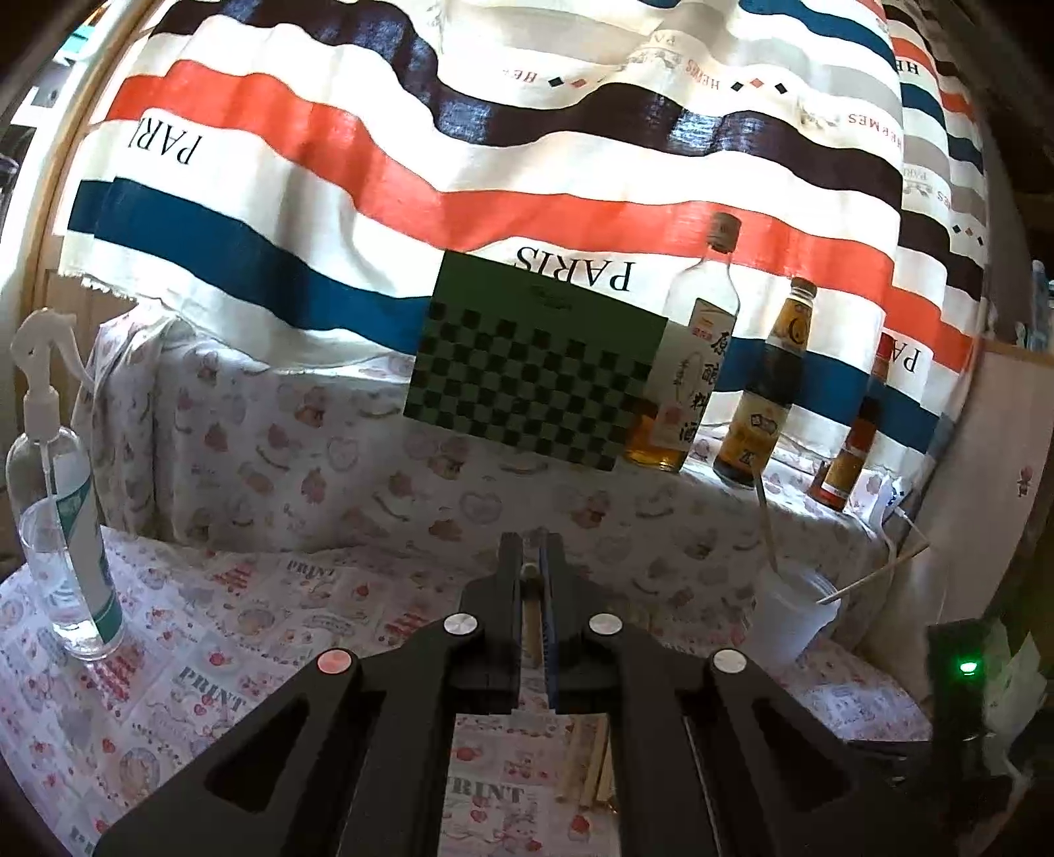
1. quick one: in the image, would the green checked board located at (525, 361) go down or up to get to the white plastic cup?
down
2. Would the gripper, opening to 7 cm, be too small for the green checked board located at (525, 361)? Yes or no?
yes
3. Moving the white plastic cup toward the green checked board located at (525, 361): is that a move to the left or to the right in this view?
left
